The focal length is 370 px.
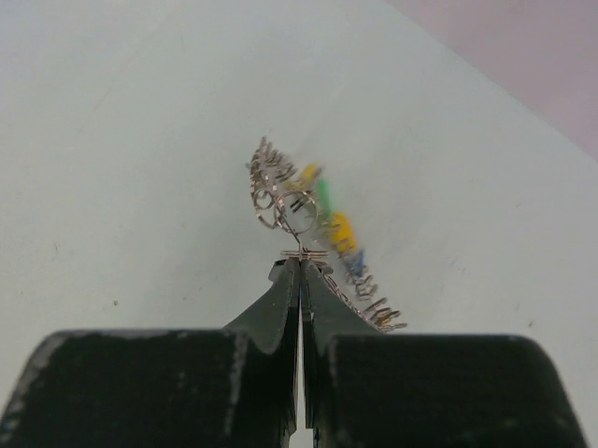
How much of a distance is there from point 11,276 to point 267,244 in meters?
0.224

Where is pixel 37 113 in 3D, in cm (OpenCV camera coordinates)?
(-25.6, -10.9, 34.8)

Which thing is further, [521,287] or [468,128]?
[468,128]

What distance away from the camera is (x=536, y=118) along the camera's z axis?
0.459 meters

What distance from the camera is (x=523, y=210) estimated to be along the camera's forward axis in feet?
1.410

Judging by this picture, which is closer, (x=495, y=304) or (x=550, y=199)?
(x=495, y=304)

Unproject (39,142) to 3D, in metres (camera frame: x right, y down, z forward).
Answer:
(-0.250, -0.080, 0.342)

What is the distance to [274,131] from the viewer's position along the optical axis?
39.5 centimetres

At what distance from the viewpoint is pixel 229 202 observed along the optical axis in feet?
1.203

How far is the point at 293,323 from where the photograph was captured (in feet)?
0.282

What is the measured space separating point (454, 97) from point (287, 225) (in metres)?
0.270

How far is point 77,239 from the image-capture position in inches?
12.97

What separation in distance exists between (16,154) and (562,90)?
22.66 inches

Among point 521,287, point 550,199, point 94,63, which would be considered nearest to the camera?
point 94,63

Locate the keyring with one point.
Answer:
[278, 185]

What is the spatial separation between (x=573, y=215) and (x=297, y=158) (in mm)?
345

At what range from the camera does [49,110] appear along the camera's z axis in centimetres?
35.1

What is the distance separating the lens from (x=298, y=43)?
1.398ft
